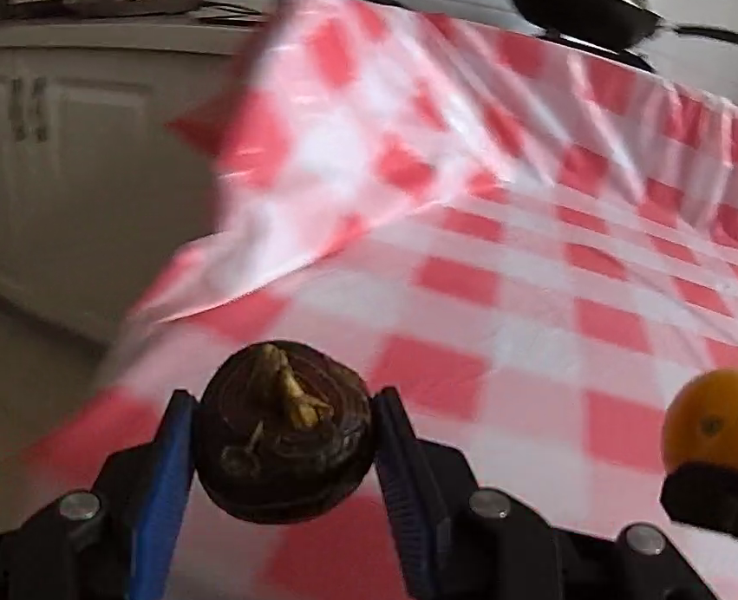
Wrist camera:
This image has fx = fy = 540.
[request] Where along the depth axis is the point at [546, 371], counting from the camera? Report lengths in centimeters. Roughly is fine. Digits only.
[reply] 28
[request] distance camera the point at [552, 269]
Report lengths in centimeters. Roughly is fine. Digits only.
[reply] 40
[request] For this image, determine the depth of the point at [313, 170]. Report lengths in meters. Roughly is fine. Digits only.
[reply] 0.34
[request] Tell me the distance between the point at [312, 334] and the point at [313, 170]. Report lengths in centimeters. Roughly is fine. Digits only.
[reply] 12
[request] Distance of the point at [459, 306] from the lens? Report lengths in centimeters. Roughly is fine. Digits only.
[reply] 33
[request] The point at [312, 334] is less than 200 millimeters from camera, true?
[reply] no
